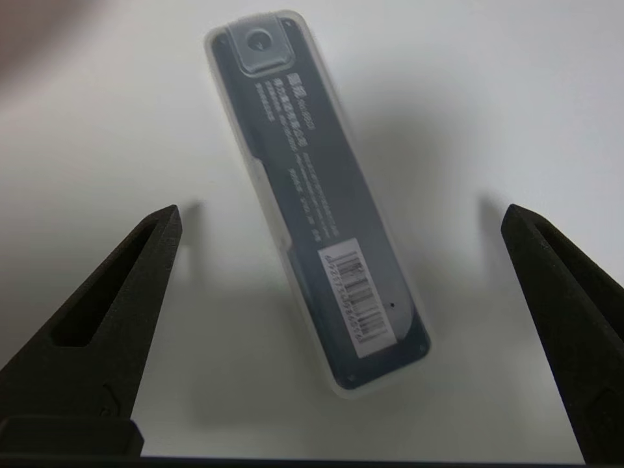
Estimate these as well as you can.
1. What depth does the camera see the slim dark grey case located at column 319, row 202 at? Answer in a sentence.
The slim dark grey case located at column 319, row 202 sits about 0.142m away.
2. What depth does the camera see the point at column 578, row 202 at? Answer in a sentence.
The point at column 578, row 202 sits about 0.179m away.
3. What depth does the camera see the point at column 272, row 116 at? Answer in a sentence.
The point at column 272, row 116 sits about 0.145m away.
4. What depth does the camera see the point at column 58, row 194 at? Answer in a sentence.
The point at column 58, row 194 sits about 0.143m away.
